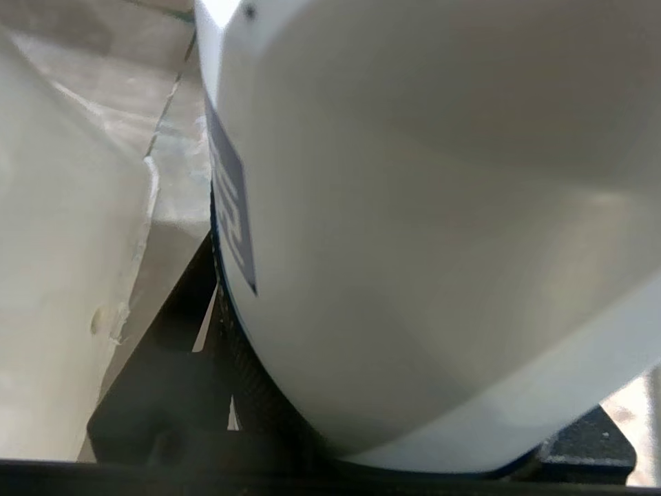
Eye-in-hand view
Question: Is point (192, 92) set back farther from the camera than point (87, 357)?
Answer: yes

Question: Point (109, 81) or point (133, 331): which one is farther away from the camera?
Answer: point (109, 81)

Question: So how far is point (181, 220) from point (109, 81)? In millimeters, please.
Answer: 134

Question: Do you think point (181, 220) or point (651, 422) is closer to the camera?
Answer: point (651, 422)

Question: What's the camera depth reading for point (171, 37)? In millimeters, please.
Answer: 386

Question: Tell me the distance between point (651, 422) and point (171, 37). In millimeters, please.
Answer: 463

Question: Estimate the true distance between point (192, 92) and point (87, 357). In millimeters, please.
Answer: 234

